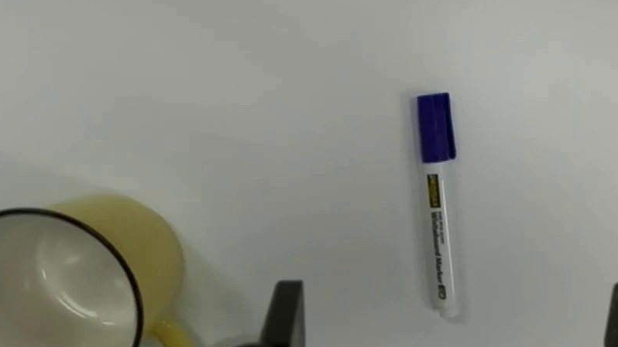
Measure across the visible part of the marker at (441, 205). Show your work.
Actual span ~ 12.9 cm
Edges: (434, 93), (449, 317)
Span in the image = sqrt((449 - 434)**2 + (317 - 93)**2) = 225 px
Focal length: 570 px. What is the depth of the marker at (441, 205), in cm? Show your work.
Depth = focal length * actual span / span in the image = 570 * 12.9 / 225 = 32.7 cm
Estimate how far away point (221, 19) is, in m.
0.31
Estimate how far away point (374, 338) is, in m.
0.35
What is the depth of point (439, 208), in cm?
32.0
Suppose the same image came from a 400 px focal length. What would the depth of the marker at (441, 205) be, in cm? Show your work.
Depth = focal length * actual span / span in the image = 400 * 12.9 / 225 = 22.9 cm
